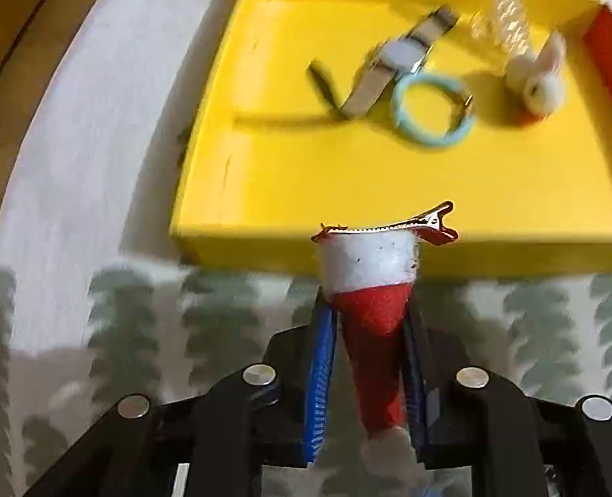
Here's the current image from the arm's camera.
When you look at this picture and think about how far things are from the camera, which would you say is nearer, the spot at (443, 418) or the spot at (247, 125)?
The spot at (443, 418)
The spot at (287, 484) closer than the spot at (142, 233)? Yes or no?
Yes
Tell me the distance from the viewpoint to the spot at (464, 110).
About 10.1 inches
Could you estimate how far the spot at (399, 53) is from the camera?
About 10.7 inches
Find the real distance, not the image one, between the spot at (443, 418) and the spot at (287, 484).
About 6.6 inches
Given 20 inches, is the spot at (113, 314) nearer the camera than that? Yes or no?
Yes
Can you measure the spot at (113, 314) to the spot at (464, 110)?
About 10.3 inches
What's the distance between the spot at (142, 233) and the spot at (247, 125)?
About 3.9 inches
